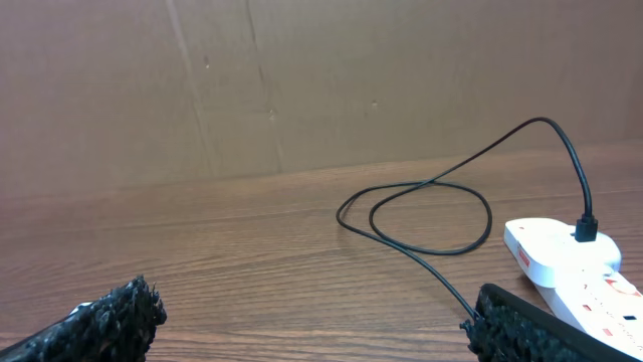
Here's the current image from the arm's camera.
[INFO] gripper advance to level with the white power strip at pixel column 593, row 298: 13 centimeters.
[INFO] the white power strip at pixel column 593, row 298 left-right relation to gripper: Right.
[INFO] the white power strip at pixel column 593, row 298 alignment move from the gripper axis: Right 22 centimeters / down 12 centimeters.
